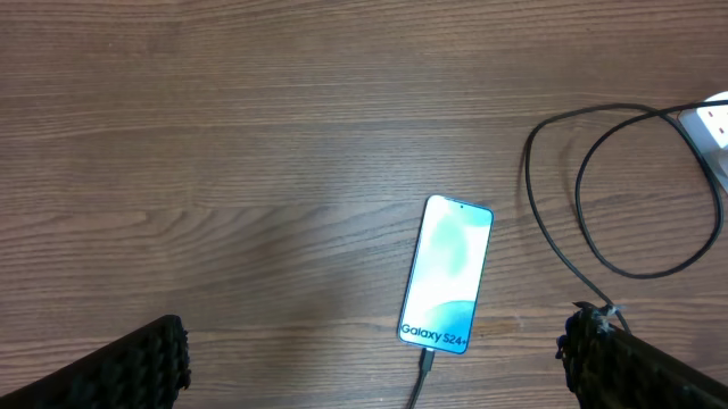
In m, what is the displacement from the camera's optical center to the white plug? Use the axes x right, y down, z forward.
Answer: (0.388, -0.097, 0.420)
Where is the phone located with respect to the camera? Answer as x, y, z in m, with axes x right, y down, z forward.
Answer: (0.080, 0.097, 0.389)
